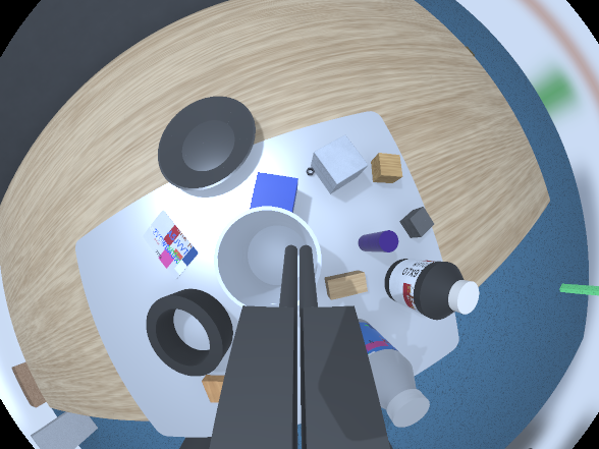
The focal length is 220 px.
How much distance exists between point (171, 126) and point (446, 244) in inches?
17.76

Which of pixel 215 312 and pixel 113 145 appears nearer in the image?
pixel 215 312

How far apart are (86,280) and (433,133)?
67.0cm

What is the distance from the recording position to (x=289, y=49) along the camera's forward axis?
1.004 ft

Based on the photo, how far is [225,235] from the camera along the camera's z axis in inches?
6.23

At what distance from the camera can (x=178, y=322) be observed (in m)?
0.252

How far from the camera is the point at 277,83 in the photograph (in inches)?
11.63

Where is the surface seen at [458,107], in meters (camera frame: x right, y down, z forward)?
(0.319, -0.238, 0.308)

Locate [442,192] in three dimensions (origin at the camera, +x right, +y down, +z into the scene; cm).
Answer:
(22.3, -5.0, 28.5)

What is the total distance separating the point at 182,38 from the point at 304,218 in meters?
0.496

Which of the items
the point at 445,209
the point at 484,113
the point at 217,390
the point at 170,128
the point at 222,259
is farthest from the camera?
the point at 484,113

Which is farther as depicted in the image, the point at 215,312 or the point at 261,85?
the point at 261,85

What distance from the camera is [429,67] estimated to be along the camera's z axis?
31.7cm

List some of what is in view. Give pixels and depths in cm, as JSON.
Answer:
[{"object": "cylinder", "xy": [379, 241], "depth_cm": 20.1}, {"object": "block", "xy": [345, 284], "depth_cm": 24.0}, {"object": "cube", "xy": [274, 191], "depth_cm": 22.9}, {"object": "bottle", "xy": [393, 379], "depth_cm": 12.6}, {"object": "mug", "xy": [261, 255], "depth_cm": 26.2}]

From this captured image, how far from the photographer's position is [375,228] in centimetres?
27.4

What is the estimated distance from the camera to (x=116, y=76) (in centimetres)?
29.7

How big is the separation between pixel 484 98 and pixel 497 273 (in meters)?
1.452

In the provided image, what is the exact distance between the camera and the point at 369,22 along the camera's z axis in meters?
0.327
